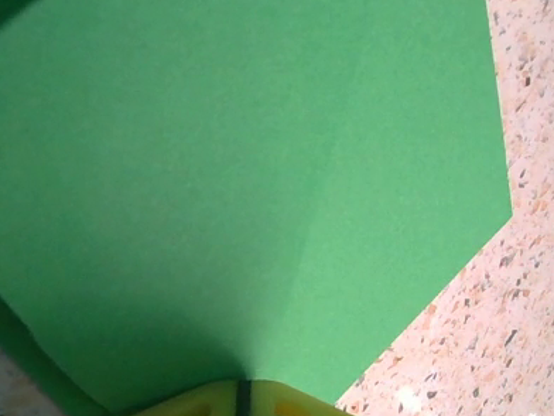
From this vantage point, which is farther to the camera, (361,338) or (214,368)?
(361,338)

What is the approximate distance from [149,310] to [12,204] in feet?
0.081

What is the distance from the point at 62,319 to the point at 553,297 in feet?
0.485

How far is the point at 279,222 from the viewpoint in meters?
0.086

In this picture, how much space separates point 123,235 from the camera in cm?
6.9

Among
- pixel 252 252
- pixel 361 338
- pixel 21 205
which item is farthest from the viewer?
pixel 361 338

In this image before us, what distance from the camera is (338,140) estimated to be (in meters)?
0.089

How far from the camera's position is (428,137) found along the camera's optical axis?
0.340 feet

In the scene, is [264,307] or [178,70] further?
[264,307]

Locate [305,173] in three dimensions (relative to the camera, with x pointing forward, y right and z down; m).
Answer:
(0.086, 0.004, -0.005)

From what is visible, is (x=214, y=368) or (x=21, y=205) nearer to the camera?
(x=21, y=205)

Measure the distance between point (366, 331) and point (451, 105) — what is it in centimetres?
4.6

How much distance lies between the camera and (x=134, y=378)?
77 mm

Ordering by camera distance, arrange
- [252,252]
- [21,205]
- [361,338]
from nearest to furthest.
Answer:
[21,205], [252,252], [361,338]

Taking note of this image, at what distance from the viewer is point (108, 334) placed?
72 millimetres

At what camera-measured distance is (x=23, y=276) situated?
0.062 meters

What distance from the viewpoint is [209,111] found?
0.236ft

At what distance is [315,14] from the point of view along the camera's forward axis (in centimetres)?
7.8

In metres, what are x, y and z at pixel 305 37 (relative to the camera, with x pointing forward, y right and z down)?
(0.078, 0.004, -0.024)

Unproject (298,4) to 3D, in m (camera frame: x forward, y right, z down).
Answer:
(0.076, 0.003, -0.028)

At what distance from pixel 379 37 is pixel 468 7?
2.3cm

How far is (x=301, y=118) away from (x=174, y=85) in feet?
0.072
